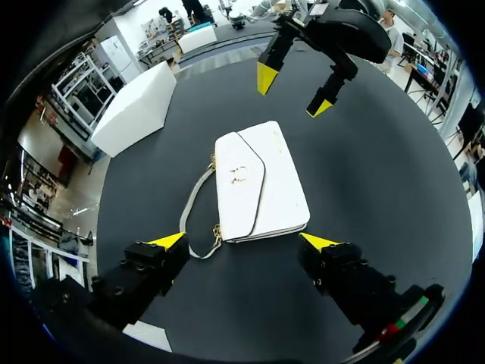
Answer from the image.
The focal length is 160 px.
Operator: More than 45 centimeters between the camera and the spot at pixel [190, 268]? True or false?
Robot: false
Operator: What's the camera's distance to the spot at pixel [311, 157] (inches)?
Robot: about 12.2 inches
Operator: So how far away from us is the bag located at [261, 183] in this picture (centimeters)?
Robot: about 24.5 centimeters
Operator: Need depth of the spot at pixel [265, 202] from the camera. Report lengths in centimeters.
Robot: about 23.3 centimeters
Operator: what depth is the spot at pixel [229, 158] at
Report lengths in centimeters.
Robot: about 28.4 centimeters
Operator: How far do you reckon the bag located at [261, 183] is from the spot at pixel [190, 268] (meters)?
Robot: about 0.211 meters
